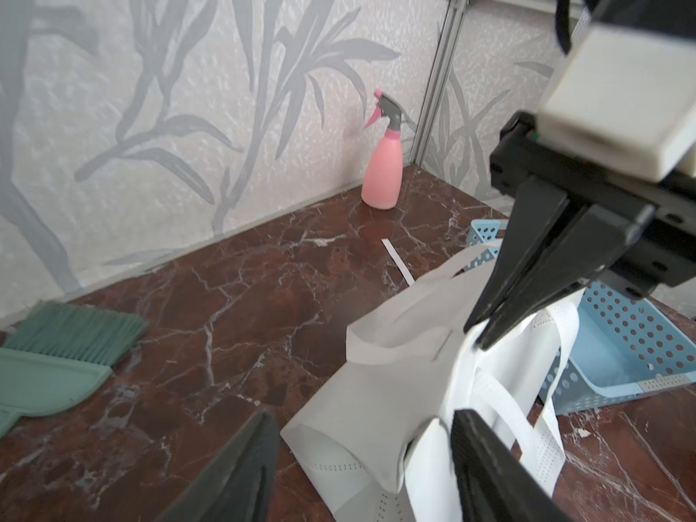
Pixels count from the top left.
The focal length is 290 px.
1. How much distance separates the camera from the surface at (673, 352) (centimeters)?
Approximately 37.7 centimetres.
2. If I'm looking through this camera, how far away is the surface at (245, 191) (centimeters)?
Approximately 54.4 centimetres.
3. 14 centimetres: is the surface at (552, 505) farther than that from the camera?
Nope.
